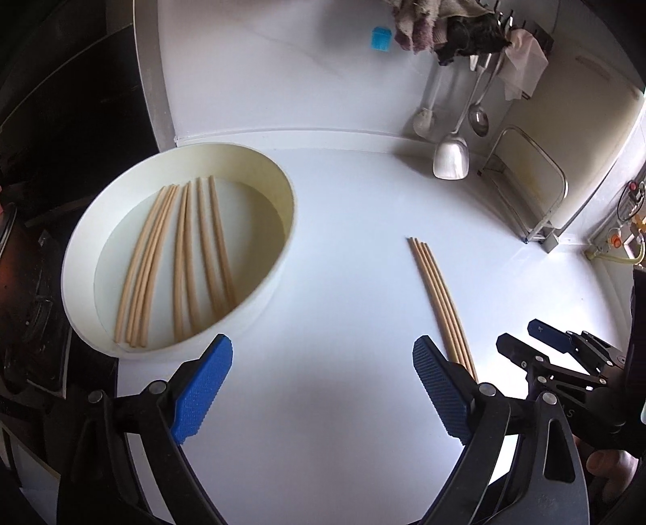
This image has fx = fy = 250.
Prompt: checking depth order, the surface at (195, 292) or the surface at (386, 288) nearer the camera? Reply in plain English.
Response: The surface at (195, 292) is closest.

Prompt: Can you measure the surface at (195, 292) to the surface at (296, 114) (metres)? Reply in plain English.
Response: Estimated: 0.346m.

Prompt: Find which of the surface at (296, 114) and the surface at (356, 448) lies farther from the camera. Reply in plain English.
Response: The surface at (296, 114), by depth.

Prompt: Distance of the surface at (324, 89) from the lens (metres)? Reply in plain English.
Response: It's roughly 0.344m from the lens.

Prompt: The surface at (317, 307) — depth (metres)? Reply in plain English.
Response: Approximately 0.263m.

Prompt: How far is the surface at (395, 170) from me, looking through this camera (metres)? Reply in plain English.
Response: 0.425m, roughly.

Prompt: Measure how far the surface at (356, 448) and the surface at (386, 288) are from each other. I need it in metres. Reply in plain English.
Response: It's about 0.180m.

